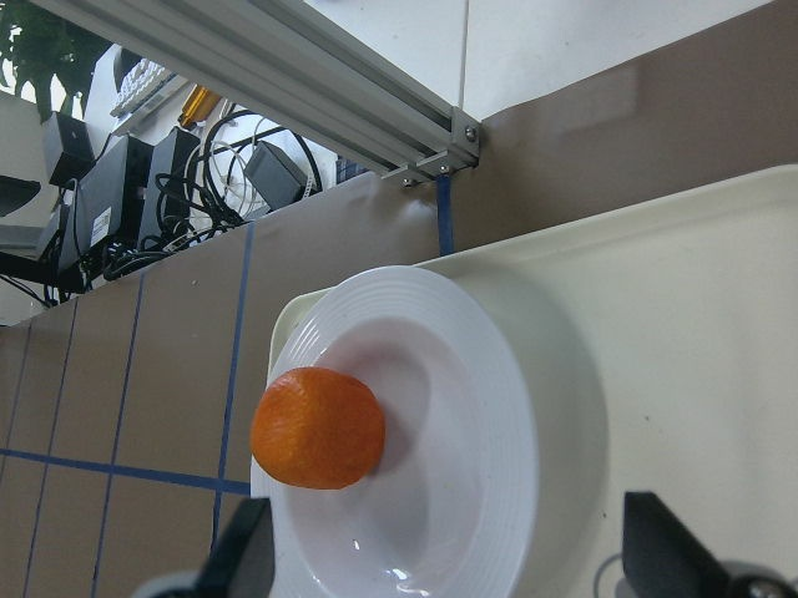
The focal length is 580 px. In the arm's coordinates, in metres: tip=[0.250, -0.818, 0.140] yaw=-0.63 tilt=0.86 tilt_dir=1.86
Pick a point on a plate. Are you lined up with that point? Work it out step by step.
Plate: at (437, 523)
Going straight down, the gripper lands at: (636, 507)
Gap right in the image ≈ -0.115 m
Gap up in the image ≈ -0.006 m
Image right, in the arm's axes = (cos(yaw), sin(yaw)) = (cos(-0.63), sin(-0.63)) = (0.808, -0.589)
Image up, in the arm's axes = (-sin(yaw), cos(yaw)) = (0.589, 0.808)
Move = gap right × image right + gap up × image up = -0.115 × (0.808, -0.589) + (-0.006) × (0.589, 0.808) = (-0.096, 0.063) m
New position = tip + move = (0.250, -0.818) + (-0.096, 0.063) = (0.154, -0.755) m
Distance to move = √((-0.096)² + 0.063²) = 0.115 m
Lined up (within 0.02 m)? 0.115 ≥ 0.02, so no
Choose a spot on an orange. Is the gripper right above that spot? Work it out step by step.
Orange: at (317, 435)
Going straight down, the gripper lands at: (636, 507)
Gap right in the image ≈ -0.144 m
Gap up in the image ≈ 0.040 m
Image right, in the arm's axes = (cos(yaw), sin(yaw)) = (cos(-0.63), sin(-0.63)) = (0.808, -0.589)
Image up, in the arm's axes = (-sin(yaw), cos(yaw)) = (0.589, 0.808)
Move = gap right × image right + gap up × image up = -0.144 × (0.808, -0.589) + 0.040 × (0.589, 0.808) = (-0.093, 0.117) m
New position = tip + move = (0.250, -0.818) + (-0.093, 0.117) = (0.157, -0.701) m
Distance to move = √((-0.093)² + 0.117²) = 0.149 m
Lined up (within 0.02 m)? 0.149 ≥ 0.02, so no
